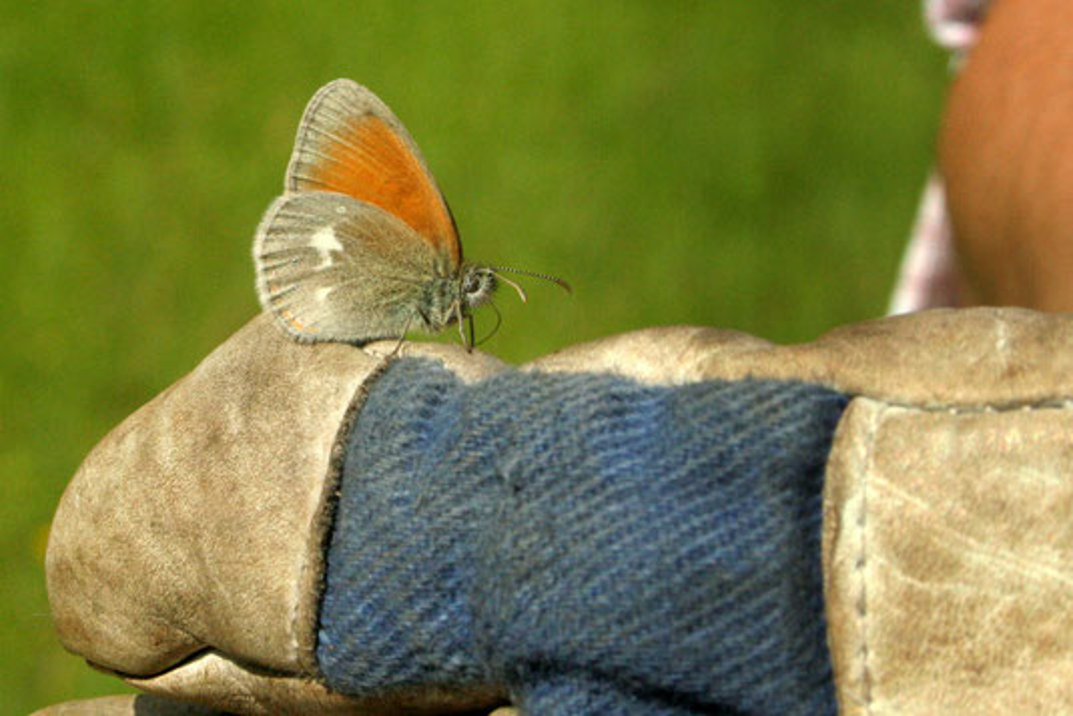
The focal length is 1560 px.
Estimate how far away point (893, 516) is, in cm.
9.1
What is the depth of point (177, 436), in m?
0.11
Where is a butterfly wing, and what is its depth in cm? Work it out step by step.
Location: (339, 267)
Opposite edges: (253, 243), (420, 291)
Span in the image = √((420 − 253)² + (291 − 243)²) = 174 px
Physical span ≈ 1.4 cm
Distance from the camera = focal length × physical span ÷ span in the image = 1560 × 1.4 ÷ 174 = 12.6 cm
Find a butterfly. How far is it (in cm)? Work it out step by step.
Location: (366, 233)
Opposite edges: (309, 101), (406, 333)
Span in the image = √((406 − 309)² + (333 − 101)²) = 251 px
Physical span ≈ 2.0 cm
Distance from the camera = focal length × physical span ÷ span in the image = 1560 × 2.0 ÷ 251 = 12.4 cm
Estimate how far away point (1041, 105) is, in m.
0.15
